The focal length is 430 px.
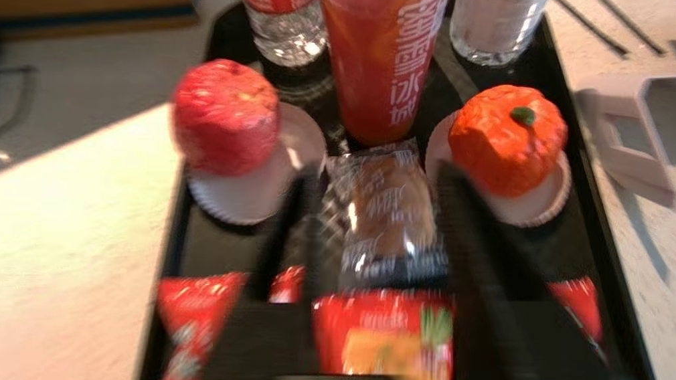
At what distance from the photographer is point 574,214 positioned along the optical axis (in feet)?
1.07

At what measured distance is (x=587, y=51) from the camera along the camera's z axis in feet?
1.31

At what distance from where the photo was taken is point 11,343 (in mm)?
320

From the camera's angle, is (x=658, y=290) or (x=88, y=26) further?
(x=88, y=26)

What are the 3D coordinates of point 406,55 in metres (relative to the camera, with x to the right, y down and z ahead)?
(0.040, -0.078, 0.255)

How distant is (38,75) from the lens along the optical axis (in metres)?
0.44

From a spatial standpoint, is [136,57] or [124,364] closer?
[124,364]

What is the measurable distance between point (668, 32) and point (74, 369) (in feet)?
1.88

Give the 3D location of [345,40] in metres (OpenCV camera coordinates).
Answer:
(0.005, -0.086, 0.251)

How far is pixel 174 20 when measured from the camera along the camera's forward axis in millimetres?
450

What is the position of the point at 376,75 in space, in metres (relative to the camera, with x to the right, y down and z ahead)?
(0.024, -0.071, 0.270)

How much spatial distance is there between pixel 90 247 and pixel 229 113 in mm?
168

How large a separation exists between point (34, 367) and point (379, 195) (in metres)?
0.27

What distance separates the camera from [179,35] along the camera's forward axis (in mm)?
452

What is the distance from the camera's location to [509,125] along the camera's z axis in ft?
0.96

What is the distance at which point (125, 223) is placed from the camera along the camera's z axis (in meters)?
0.36

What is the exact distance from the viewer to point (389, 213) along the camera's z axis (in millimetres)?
302

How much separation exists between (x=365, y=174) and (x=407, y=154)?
37mm

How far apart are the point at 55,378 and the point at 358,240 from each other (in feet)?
0.76

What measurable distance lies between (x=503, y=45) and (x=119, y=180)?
0.35 metres

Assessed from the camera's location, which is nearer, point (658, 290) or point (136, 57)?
point (658, 290)
